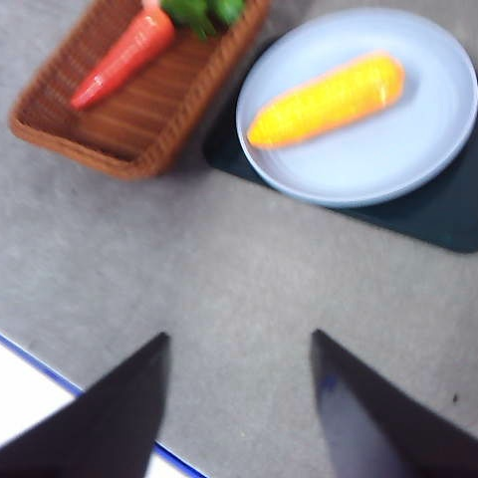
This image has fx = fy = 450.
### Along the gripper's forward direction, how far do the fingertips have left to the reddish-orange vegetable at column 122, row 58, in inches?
15.4 inches

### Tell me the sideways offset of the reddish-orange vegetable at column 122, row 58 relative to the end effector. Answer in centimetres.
11.8 centimetres to the left

